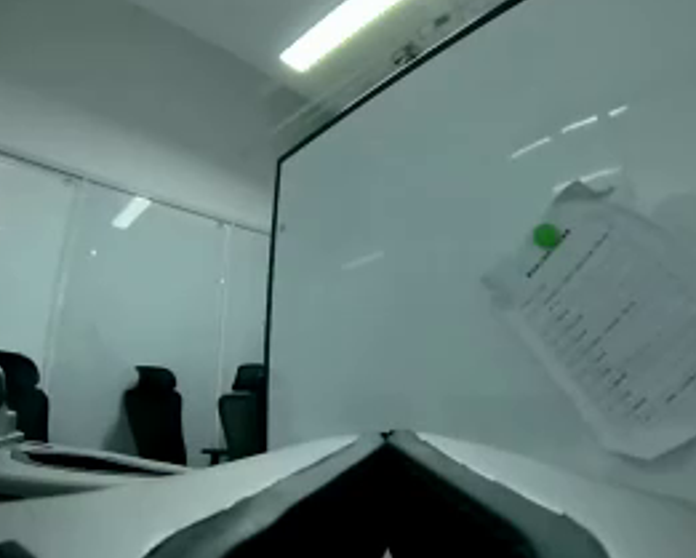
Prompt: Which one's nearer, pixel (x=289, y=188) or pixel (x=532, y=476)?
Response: pixel (x=532, y=476)

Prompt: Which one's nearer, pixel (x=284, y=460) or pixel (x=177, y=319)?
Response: pixel (x=284, y=460)

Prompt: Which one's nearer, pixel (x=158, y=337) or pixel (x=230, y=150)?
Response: pixel (x=158, y=337)

